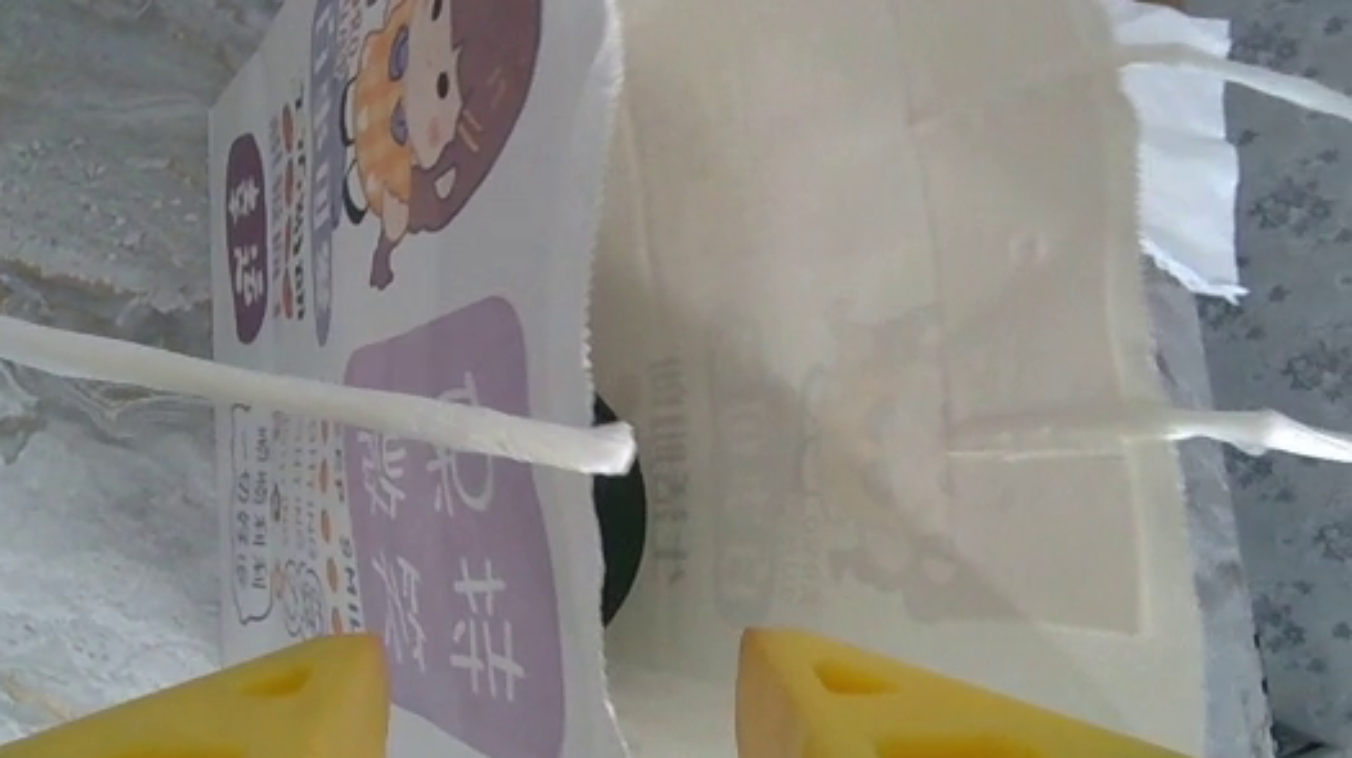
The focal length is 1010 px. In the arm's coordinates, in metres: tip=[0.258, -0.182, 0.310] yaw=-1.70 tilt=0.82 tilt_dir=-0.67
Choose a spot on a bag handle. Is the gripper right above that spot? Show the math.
Bag handle: at (602, 450)
Spot straight below the gripper: (142, 587)
Offset right in the picture ≈ 0.014 m
Offset up in the picture ≈ 0.023 m
Picture right, in the arm's axes = (cos(yaw), sin(yaw)) = (cos(-1.70), sin(-1.70)) = (-0.129, -0.992)
Picture up, in the arm's axes = (-sin(yaw), cos(yaw)) = (0.992, -0.129)
Move = offset right * picture right + offset up * picture up = 0.014 * (-0.129, -0.992) + 0.023 * (0.992, -0.129) = (0.021, -0.017) m
Target = tip + move = (0.258, -0.182) + (0.021, -0.017) = (0.279, -0.199) m
Distance to move = sqrt(0.021^2 + (-0.017)^2) = 0.027 m
Lined up (within 0.02 m)? 0.027 >= 0.02, so no
